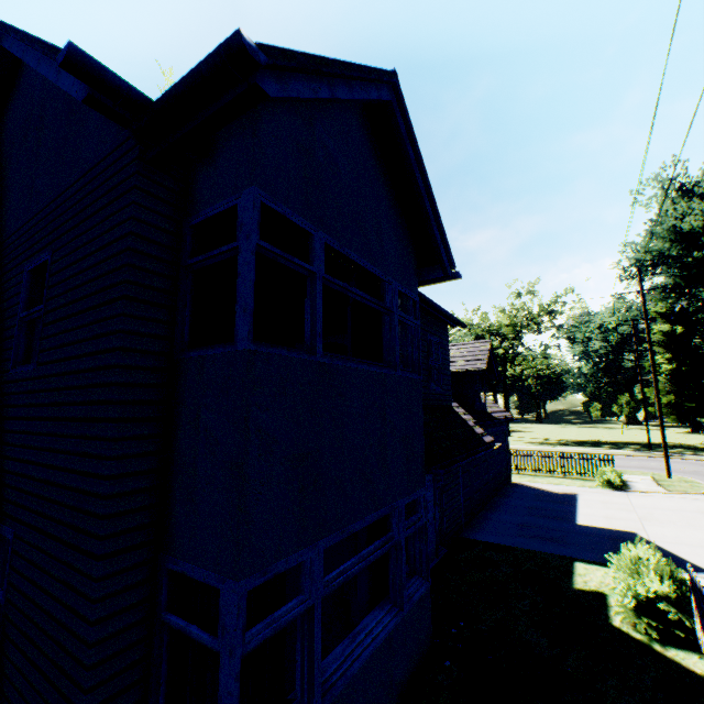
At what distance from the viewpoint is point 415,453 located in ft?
19.7

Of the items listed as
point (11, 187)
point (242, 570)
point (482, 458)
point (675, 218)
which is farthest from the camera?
point (675, 218)

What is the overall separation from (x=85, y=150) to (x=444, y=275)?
5.86 m

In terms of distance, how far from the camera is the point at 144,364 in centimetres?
349

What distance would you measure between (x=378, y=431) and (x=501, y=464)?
49.5 feet

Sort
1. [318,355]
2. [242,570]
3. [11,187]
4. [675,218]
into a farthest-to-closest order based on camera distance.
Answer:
[675,218] > [11,187] > [318,355] > [242,570]

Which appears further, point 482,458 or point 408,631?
point 482,458

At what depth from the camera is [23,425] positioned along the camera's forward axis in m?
4.41

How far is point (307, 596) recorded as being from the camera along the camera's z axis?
140 inches

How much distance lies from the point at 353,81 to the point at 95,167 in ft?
10.8

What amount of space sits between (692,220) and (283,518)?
54691 millimetres

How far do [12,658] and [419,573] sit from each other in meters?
5.28

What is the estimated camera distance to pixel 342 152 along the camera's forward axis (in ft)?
16.1

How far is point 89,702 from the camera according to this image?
9.43ft

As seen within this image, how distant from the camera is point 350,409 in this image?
14.6ft

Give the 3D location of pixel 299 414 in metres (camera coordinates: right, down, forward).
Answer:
(-0.54, 0.64, 3.64)

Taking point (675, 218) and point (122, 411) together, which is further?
point (675, 218)

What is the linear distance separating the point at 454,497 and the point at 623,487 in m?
11.7

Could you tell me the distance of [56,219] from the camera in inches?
187

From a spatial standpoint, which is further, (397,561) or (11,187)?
(11,187)

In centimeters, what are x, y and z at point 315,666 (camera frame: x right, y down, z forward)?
(-36, 309, 347)

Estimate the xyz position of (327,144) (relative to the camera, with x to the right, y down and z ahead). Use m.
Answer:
(-0.32, -2.70, 4.58)

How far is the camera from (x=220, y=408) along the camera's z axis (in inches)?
127
